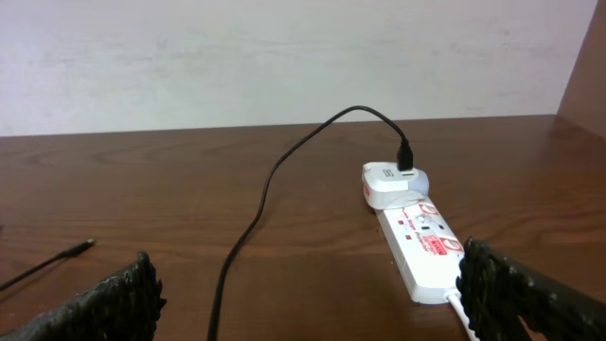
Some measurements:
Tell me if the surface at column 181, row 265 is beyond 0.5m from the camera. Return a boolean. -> false
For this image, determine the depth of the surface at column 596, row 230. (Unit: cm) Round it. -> approximately 34cm
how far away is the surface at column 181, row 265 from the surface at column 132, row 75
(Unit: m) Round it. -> approximately 0.41m
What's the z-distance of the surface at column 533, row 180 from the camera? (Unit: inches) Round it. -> approximately 17in
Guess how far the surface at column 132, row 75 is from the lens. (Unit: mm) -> approximately 560mm
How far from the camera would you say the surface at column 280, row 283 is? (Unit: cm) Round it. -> approximately 29cm
